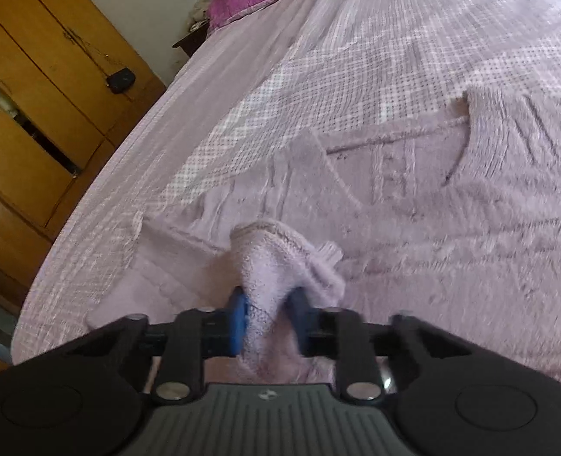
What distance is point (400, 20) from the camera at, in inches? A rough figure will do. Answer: 16 inches, roughly.
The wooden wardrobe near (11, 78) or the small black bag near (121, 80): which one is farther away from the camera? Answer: the small black bag
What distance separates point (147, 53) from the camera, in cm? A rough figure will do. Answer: Maybe 224 centimeters.
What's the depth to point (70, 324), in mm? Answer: 381 millimeters from the camera.
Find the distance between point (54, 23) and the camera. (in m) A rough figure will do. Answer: Estimated at 1.54 meters.
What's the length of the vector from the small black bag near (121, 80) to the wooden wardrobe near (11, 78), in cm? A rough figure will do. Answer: ~90 centimeters
